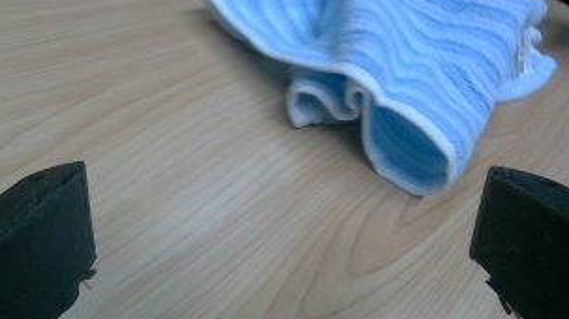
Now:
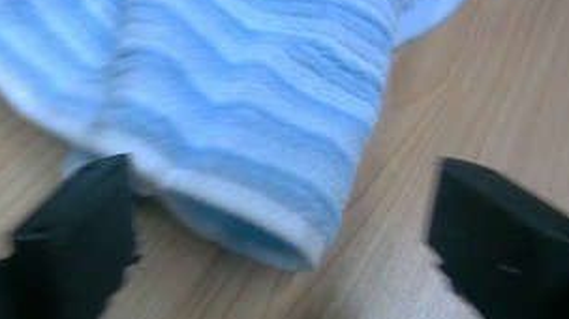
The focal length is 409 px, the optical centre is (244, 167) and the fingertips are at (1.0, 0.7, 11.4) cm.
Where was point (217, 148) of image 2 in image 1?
[408, 95]
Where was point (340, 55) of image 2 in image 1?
[472, 79]
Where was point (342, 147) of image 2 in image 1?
[472, 126]
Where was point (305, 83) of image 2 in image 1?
[448, 88]
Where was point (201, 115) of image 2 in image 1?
[396, 78]
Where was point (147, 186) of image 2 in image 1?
[362, 106]
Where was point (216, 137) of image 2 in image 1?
[406, 91]
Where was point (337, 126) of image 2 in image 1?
[468, 115]
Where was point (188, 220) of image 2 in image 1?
[362, 143]
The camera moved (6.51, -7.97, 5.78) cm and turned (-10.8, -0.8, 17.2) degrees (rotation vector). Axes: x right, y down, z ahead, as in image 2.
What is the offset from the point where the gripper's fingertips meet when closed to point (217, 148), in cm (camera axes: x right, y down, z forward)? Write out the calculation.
Match in image 1: (408, 95)
Lens distortion: small
Corrected for the turn = (408, 95) rotated by (10.8, 0.8, -17.2) degrees = (383, -39)
Disparity in y = -39 - 148 = -187 px
Pixels from centre = -39 - 167 = -206 px
Depth = (focal length * move down - pixels from centre * move ahead) / disparity = (409 * (-7.97) - (-206) * 5.78) / (-187) = (-3259.73 - (-1190.68)) / (-187) = -2069.05 / (-187) = 11.1 cm
Right of the camera = (x - centre x) * depth / focal length = (217 - 244) * 11.1 / 409 = -0.7 cm
Down from the camera = (y - centre y) * depth / focal length = (148 - 167) * 11.1 / 409 = -0.5 cm
Offset = (right, down, depth) - fingertips = (-0.7, -0.5, 11.1) - (1.0, 0.7, 11.4) = (-1.7, -1.2, -0.3) cm
Between the fingers? maybe
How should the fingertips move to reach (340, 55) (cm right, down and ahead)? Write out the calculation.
Match in image 1: (472, 79)
Lens distortion: small
Corrected for the turn = (472, 79) rotated by (10.8, 0.8, -17.2) degrees = (446, -78)
Disparity in y = -78 - 55 = -133 px
Pixels from centre = -78 - 167 = -245 px
Depth = (focal length * move down - pixels from centre * move ahead) / disparity = (409 * (-7.97) - (-245) * 5.78) / (-133) = (-3259.73 - (-1416.1)) / (-133) = -1843.63 / (-133) = 13.9 cm
Right of the camera = (x - centre x) * depth / focal length = (340 - 244) * 13.9 / 409 = 3.3 cm
Down from the camera = (y - centre y) * depth / focal length = (55 - 167) * 13.9 / 409 = -3.8 cm
Offset = (right, down, depth) - fingertips = (3.3, -3.8, 13.9) - (1.0, 0.7, 11.4) = (2.3, -4.5, 2.5) cm
Between the fingers? no
